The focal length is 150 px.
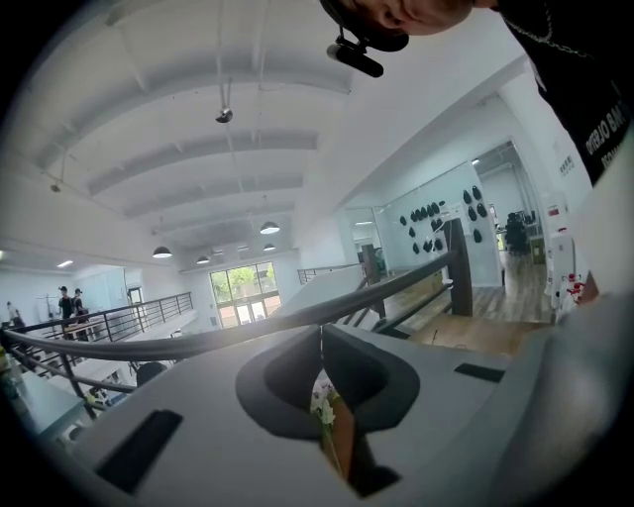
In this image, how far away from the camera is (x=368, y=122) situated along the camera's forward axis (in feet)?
4.72

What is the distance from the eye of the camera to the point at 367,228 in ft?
12.76

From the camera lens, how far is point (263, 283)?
228.10 inches

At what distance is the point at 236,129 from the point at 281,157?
3.982 feet

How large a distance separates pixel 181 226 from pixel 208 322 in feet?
13.71

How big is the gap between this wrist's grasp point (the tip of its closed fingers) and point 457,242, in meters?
1.44

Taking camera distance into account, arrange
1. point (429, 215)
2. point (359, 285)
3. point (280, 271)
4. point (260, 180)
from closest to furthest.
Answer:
point (359, 285), point (429, 215), point (260, 180), point (280, 271)

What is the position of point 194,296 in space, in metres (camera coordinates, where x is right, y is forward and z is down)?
(-5.324, 5.261, 1.877)

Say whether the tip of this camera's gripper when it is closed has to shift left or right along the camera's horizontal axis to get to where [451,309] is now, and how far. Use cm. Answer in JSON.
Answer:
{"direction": "right", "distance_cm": 101.9}

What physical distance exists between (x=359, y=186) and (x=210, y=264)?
20.047 feet

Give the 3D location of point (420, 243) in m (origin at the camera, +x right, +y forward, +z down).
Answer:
(2.290, 2.970, -0.227)

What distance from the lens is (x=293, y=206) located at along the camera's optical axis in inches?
203.06

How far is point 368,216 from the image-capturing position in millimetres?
3894

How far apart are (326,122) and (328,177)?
1048 millimetres

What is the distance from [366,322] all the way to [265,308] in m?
4.81

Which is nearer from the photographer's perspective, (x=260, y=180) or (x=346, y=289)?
(x=346, y=289)

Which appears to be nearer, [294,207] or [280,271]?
[294,207]

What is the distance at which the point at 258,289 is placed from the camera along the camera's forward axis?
5.73 m

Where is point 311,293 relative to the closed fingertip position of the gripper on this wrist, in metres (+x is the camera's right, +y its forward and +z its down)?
(-0.095, 1.829, 0.483)

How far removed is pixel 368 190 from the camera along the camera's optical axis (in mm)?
3630

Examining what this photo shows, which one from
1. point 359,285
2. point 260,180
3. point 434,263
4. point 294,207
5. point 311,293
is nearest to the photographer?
point 434,263

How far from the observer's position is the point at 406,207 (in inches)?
122.83

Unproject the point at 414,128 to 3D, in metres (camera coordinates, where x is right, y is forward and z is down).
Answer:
(0.876, 0.981, -1.138)

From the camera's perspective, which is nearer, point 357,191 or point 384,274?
point 357,191

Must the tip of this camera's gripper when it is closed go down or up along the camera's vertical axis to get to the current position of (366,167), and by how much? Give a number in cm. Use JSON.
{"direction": "up", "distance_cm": 114.8}

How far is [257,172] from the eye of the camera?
3216 millimetres

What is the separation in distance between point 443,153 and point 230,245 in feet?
22.52
